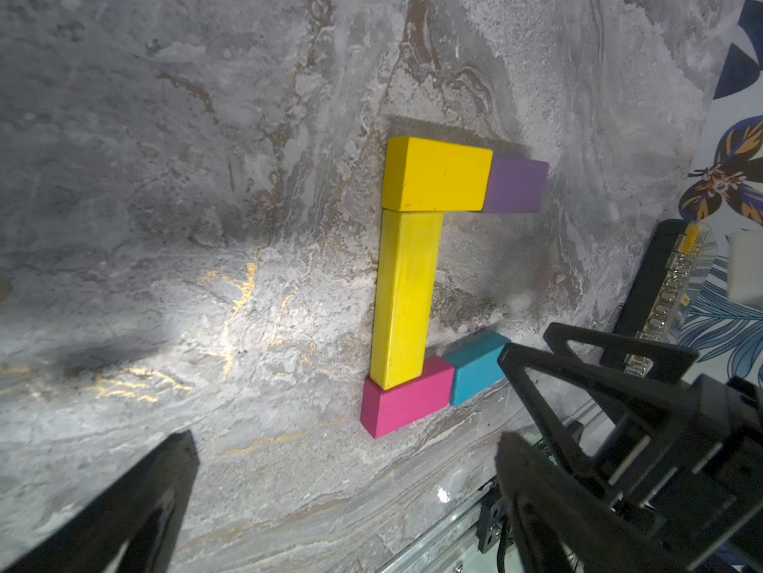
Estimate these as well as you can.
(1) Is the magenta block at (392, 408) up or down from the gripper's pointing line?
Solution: Down
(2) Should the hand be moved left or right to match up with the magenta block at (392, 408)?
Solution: Right
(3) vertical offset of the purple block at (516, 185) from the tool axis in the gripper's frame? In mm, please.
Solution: 46 millimeters up
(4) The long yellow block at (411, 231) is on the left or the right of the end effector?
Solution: Right
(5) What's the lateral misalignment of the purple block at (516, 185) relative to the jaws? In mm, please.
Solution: 99 millimeters right
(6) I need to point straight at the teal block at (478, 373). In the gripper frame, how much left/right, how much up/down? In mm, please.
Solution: 91 millimeters right and 69 millimeters down
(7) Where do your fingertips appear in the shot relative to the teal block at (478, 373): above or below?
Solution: Below
